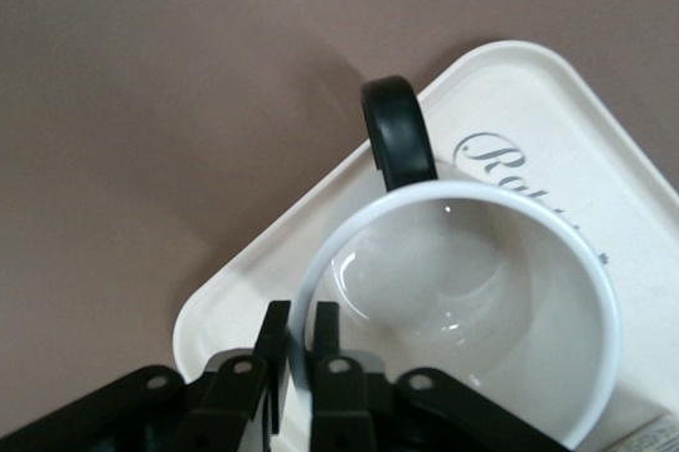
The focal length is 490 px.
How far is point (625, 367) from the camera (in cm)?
22.7
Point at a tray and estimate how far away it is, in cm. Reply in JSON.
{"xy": [512, 113], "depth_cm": 21.1}
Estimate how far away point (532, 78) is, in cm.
20.9
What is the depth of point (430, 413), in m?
0.101
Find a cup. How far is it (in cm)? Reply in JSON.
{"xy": [456, 276], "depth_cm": 21.8}
